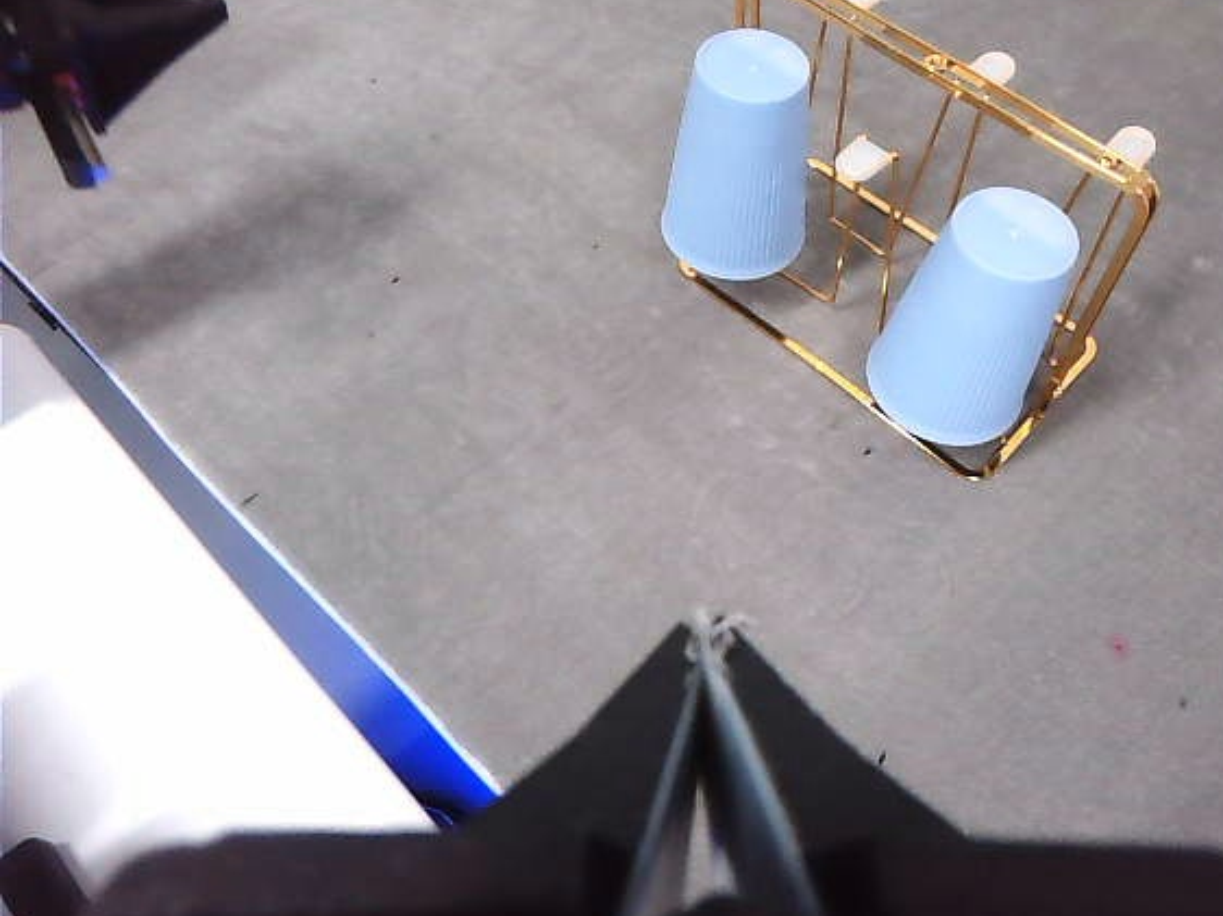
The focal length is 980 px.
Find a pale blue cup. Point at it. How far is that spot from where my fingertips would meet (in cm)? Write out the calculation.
Where the fingertips would meet: pixel (721, 691), depth ≈ 12.3 cm
Pale blue cup: pixel (736, 188), depth ≈ 48.5 cm
Ahead = object depth - fingertip depth = 48.5 - 12.3 = 36.2 cm
Right of the fingertips ≈ 1.0 cm
Down from the fingertips ≈ -16.2 cm
Straight-line distance = √(ahead² + right² + down²) = √(36.2² + 1.0² + (-16.2)²) = 39.7 cm
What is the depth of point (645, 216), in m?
0.615
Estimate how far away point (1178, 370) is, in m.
0.564
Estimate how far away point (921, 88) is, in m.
0.677
